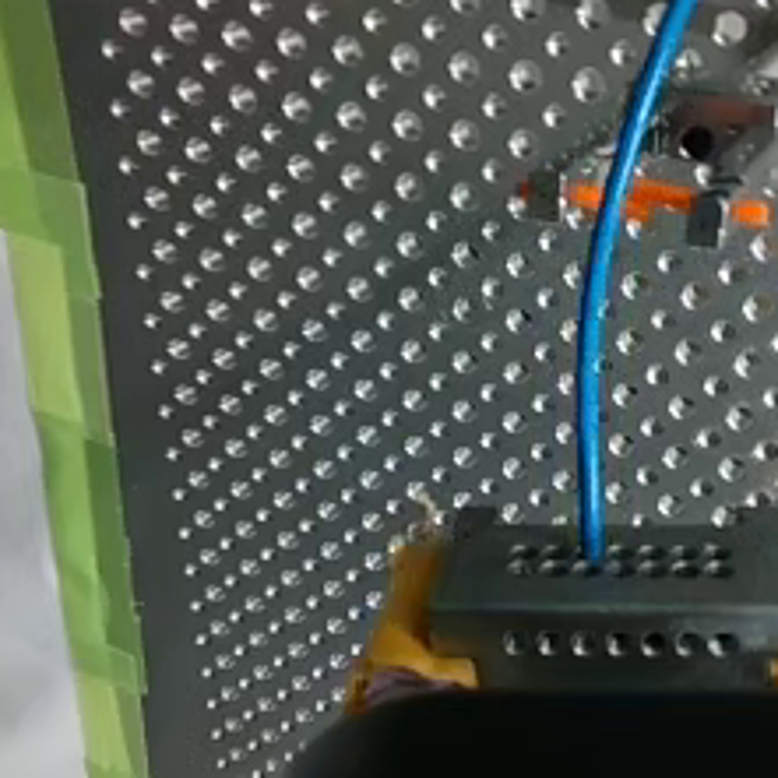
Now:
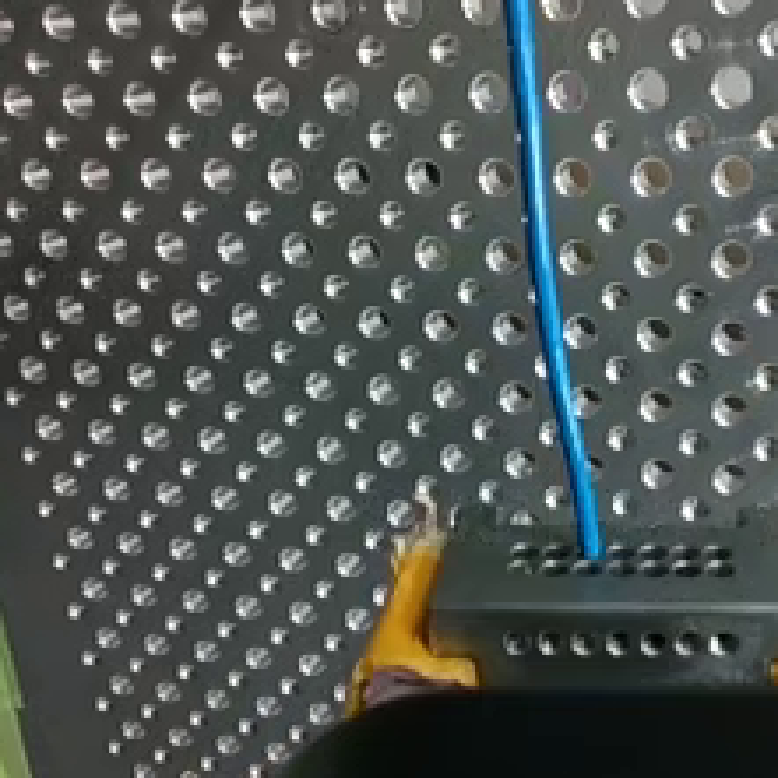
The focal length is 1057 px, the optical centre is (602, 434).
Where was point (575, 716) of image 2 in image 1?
on the gripper
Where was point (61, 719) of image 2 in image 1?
[177, 707]
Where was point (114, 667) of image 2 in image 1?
[226, 680]
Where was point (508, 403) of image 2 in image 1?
hidden
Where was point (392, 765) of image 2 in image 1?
on the gripper
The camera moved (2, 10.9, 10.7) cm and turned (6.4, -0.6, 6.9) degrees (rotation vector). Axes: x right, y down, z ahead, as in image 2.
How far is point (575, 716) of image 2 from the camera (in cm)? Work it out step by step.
In image 1: it moves with the camera, so can't triangulate
Estimated depth ≈ 8.1 cm
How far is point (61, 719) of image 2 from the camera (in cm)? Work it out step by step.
In image 1: (177, 707)
Lens distortion: small
Corrected for the turn = (177, 707) rotated by (-6.4, 0.6, -6.9) degrees = (218, 887)
Parallax in y = 887 − 719 = 168 px
Pixels from centre = 887 − 434 = 453 px
Depth = (focal length × move down − pixels from centre × move ahead) ÷ parallax = (1057 × 10.9 − 453 × 10.7) ÷ 168 = (11521.3 − 4847.1) ÷ 168 = 6674.2 ÷ 168 = 39.7 cm
